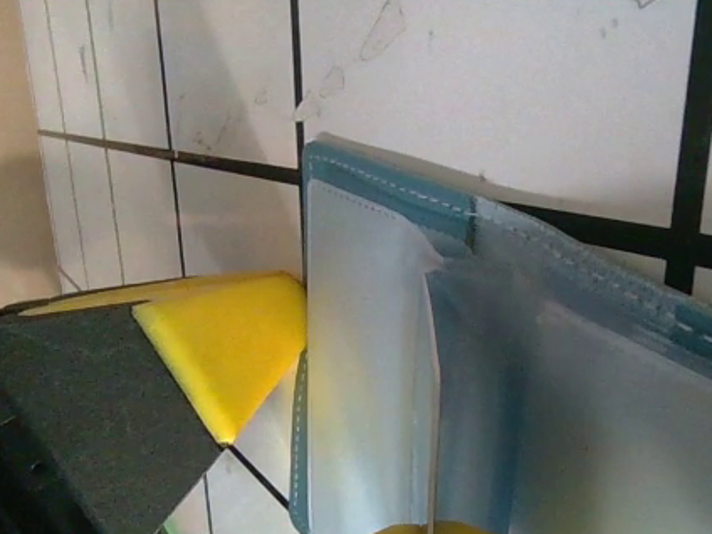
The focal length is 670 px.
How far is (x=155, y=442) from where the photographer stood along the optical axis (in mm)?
140

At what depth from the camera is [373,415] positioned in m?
0.141

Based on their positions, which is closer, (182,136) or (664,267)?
(664,267)

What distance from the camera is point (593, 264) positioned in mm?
86

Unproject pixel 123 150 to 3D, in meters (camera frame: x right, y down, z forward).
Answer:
(-0.099, -0.050, 0.298)

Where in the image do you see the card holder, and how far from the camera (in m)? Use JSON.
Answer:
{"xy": [382, 185], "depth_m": 0.128}

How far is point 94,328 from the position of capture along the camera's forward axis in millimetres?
137

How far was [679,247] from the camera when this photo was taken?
0.078m

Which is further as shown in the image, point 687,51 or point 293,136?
point 293,136

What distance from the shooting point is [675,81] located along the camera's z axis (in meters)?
0.076

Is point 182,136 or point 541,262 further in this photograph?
point 182,136

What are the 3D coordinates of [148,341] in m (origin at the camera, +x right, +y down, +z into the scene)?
(-0.042, 0.015, 0.138)

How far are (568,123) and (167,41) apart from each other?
173 mm

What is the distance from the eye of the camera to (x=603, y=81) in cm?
8.5

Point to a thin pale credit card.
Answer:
(429,395)

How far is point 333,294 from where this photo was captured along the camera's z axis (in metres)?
0.149

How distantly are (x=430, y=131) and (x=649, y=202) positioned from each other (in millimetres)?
45

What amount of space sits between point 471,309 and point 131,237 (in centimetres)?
23.7

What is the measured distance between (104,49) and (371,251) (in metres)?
0.215
